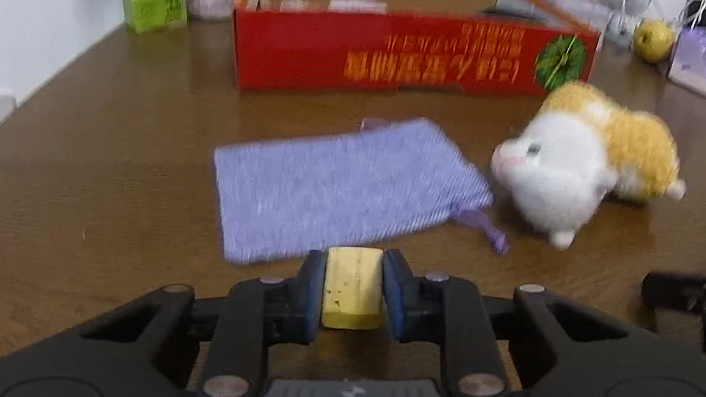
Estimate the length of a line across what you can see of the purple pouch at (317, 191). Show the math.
Actual size ~ 14.8 cm
Opposite edges: (216, 196), (489, 185)
Apparent size = sqrt((489 - 216)**2 + (196 - 185)**2) = 273 px
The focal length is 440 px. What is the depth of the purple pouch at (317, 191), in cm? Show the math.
Depth = focal length * actual size / apparent size = 440 * 14.8 / 273 = 23.9 cm
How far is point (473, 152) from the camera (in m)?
0.29
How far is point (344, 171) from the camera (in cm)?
24.6
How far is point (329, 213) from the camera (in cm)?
21.5
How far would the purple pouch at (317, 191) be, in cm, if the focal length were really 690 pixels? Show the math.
Depth = focal length * actual size / apparent size = 690 * 14.8 / 273 = 37.4 cm
